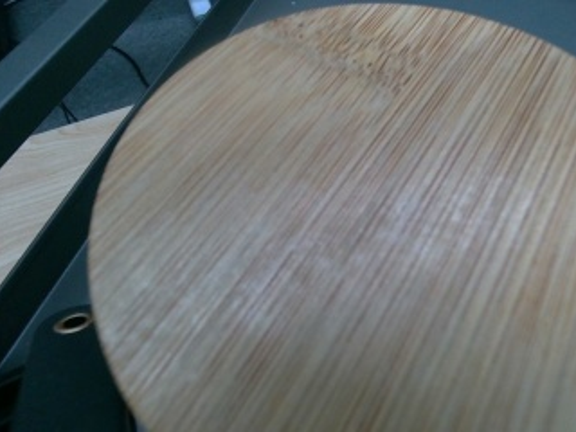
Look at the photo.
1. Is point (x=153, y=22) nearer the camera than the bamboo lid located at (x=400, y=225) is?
no
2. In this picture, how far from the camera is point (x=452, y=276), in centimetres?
5.1 cm
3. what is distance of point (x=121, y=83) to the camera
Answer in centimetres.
135.1 cm
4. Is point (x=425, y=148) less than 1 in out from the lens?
no
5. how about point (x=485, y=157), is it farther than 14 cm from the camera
no
